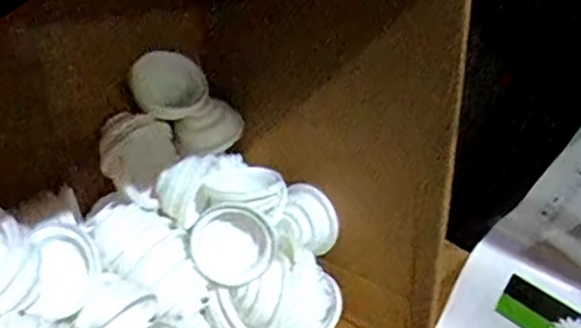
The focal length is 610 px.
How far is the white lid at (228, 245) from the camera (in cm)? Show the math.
Opposite edges: (189, 245), (277, 245)
Real size ≈ 8.7 cm
Apparent size = 277 - 189 = 88 px
Depth = focal length × real size / apparent size = 610 × 8.7 / 88 = 60.3 cm
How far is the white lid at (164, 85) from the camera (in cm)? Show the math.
Opposite edges: (129, 85), (208, 85)
Real size ≈ 8.4 cm
Apparent size = 208 - 129 = 79 px
Depth = focal length × real size / apparent size = 610 × 8.4 / 79 = 64.9 cm
